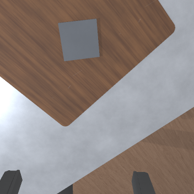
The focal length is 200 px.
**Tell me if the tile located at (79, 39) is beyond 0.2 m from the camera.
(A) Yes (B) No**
A

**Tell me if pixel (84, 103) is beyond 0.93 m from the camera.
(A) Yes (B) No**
B

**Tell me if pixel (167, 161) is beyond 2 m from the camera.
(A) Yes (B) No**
B

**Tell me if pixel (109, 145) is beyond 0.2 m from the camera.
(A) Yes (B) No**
A

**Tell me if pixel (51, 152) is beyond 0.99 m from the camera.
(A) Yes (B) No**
B

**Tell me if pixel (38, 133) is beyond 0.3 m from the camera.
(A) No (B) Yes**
B

